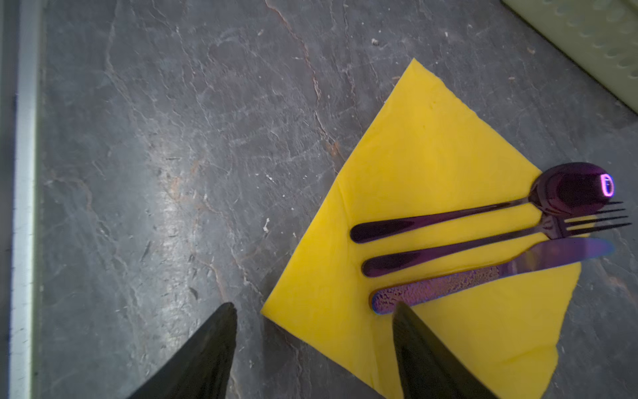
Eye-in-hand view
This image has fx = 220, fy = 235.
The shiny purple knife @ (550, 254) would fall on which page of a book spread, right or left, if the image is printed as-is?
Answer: right
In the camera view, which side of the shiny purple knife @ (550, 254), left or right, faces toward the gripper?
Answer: left
